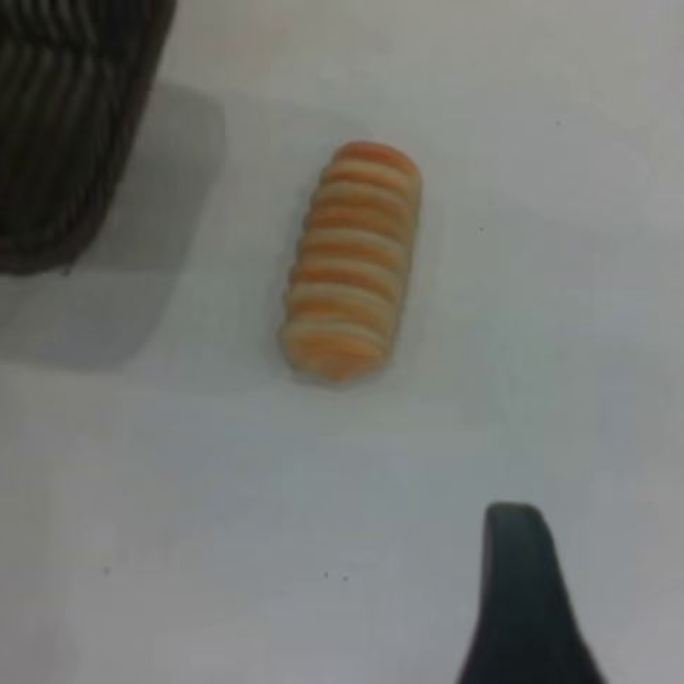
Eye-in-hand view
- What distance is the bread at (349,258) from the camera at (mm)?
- 466 mm.
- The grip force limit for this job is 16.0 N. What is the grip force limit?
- The grip force limit is 16.0 N.
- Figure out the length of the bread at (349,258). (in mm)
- 143 mm.
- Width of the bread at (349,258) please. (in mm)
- 64 mm.
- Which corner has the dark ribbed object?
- The top left
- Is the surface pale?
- Yes, it is
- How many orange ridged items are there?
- Just one
